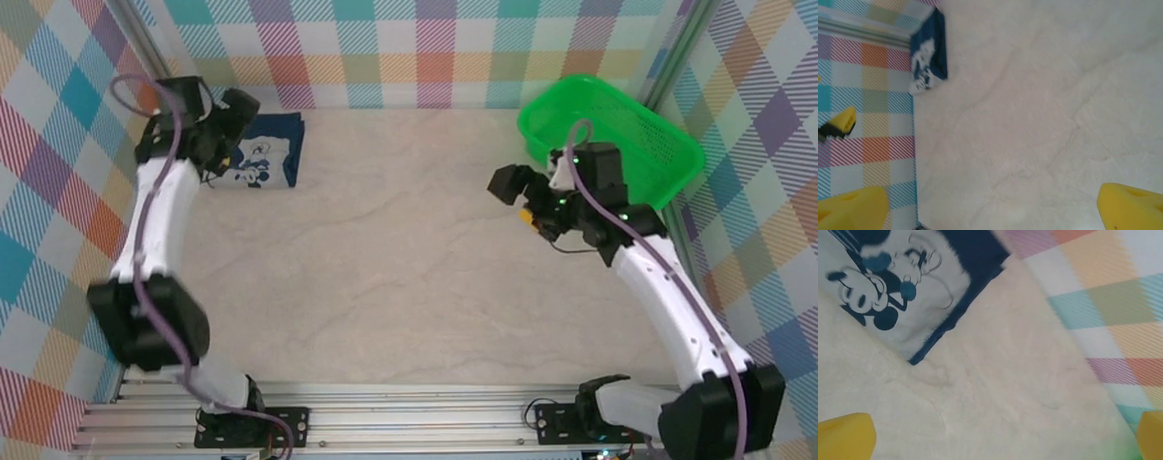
**distance from fingertips to the t-shirt at 887,266, in cm? Number only.**
24.0

